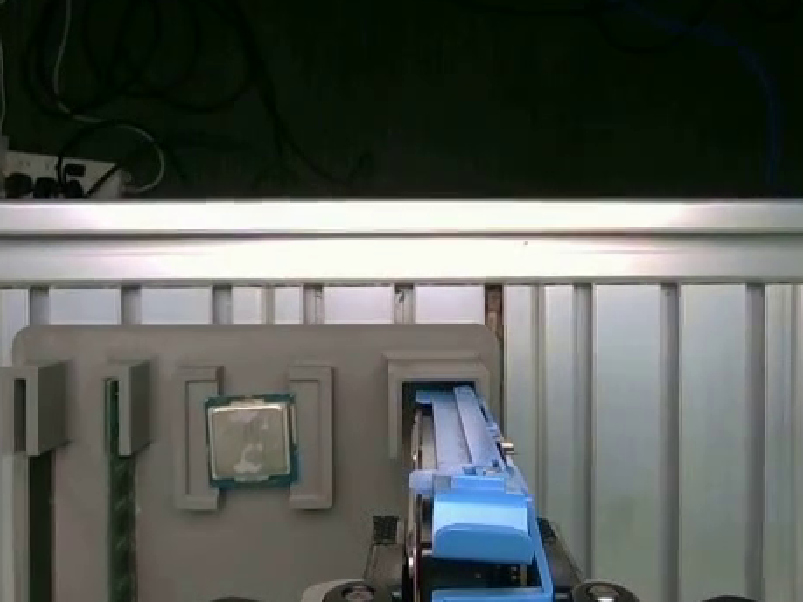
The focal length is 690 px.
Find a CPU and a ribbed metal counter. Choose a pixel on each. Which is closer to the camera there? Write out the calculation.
CPU: pixel (251, 440), depth ~ 28.3 cm
Ribbed metal counter: pixel (746, 429), depth ~ 31.2 cm
Compare the depths: 28.3 < 31.2
Closer: CPU
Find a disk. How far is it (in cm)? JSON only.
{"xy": [466, 447], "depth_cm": 17.5}
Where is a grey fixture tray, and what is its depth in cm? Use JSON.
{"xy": [345, 349], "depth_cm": 29.4}
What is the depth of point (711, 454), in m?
0.311
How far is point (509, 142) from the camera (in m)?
1.143
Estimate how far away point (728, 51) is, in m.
1.157
